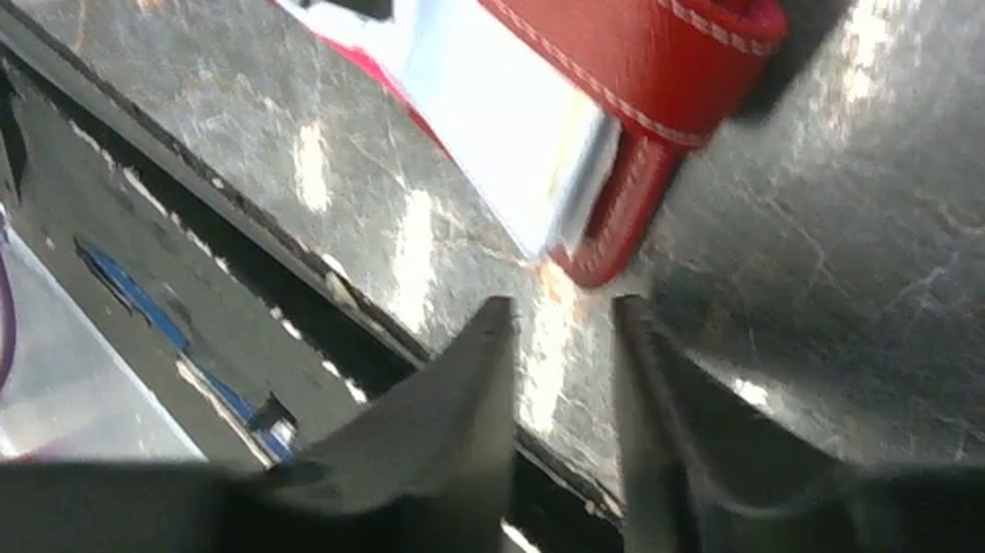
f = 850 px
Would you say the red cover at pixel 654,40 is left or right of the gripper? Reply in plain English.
Looks like right.
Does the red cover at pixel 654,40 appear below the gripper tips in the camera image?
No.
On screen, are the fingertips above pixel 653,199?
No.
